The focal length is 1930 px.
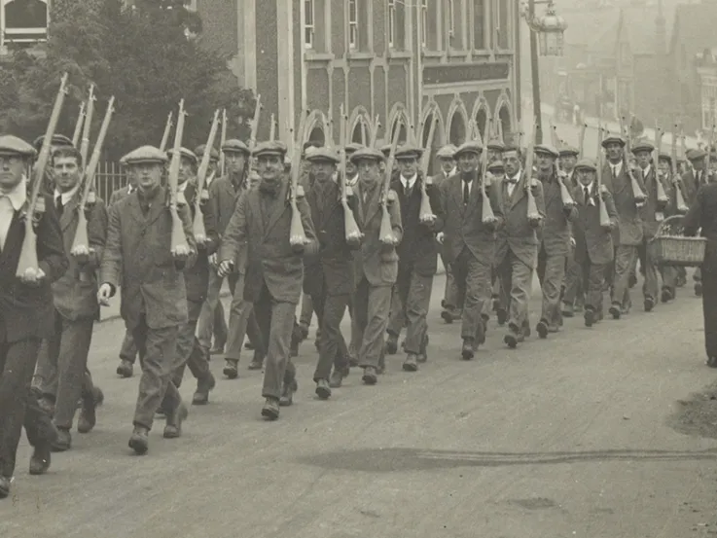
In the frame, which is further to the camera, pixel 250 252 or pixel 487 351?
pixel 487 351

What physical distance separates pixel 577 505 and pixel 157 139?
16758 mm

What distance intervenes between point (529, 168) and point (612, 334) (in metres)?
1.96

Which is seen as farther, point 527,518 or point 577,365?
point 577,365

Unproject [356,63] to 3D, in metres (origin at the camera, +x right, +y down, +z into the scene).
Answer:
(-0.04, -4.07, 38.28)

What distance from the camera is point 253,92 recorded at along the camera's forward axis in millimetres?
32219

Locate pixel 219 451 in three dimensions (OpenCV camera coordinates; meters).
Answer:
(-0.88, 1.15, 12.15)

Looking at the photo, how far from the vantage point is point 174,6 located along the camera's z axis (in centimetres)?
2750

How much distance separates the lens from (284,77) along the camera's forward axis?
34219mm

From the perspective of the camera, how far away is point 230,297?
2350 cm

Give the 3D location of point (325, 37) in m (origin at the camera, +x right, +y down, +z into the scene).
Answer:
(-0.62, -4.37, 36.44)

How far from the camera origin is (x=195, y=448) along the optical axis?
12320mm

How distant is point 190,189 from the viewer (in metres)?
15.4

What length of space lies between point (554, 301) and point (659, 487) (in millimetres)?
8655

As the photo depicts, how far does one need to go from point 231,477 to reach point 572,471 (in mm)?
2031

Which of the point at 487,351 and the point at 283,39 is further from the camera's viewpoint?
the point at 283,39

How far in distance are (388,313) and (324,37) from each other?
21.0m

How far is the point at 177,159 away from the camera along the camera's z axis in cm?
1285

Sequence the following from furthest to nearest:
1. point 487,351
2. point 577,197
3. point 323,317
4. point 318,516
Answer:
point 577,197 > point 487,351 > point 323,317 > point 318,516

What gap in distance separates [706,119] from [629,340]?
6017 centimetres

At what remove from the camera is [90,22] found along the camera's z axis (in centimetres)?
2569

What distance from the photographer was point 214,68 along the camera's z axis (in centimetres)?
2784

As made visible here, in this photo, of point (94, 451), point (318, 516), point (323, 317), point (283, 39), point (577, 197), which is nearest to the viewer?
point (318, 516)
